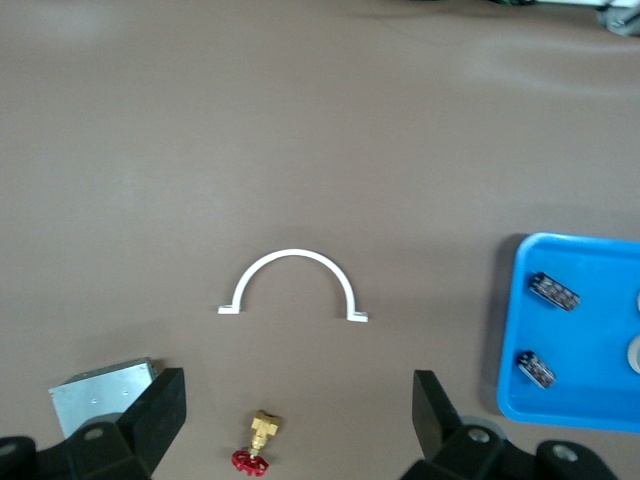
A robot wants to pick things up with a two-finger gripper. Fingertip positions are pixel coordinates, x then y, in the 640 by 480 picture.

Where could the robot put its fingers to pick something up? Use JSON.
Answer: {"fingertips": [[517, 377], [542, 354]]}

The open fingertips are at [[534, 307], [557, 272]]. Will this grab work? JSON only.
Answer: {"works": true}

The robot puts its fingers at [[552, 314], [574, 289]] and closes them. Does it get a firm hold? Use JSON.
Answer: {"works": true}

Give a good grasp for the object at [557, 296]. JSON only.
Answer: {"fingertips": [[537, 305], [556, 276]]}

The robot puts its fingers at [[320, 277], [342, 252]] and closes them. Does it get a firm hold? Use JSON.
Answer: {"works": true}

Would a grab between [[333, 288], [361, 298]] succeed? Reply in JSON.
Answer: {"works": true}

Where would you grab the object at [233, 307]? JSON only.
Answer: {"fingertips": [[296, 261], [297, 241]]}

